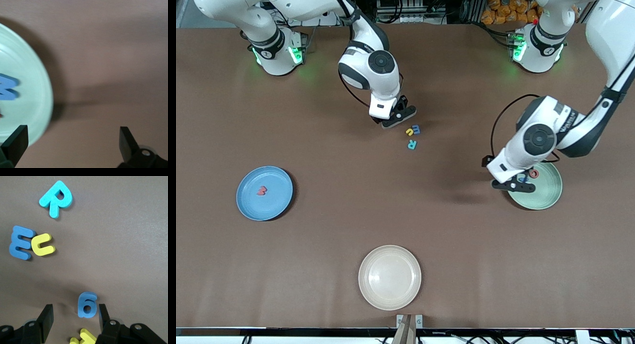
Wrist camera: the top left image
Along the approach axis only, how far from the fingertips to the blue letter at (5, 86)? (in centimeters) 5.2 cm
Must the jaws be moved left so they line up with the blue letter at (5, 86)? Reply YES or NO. YES
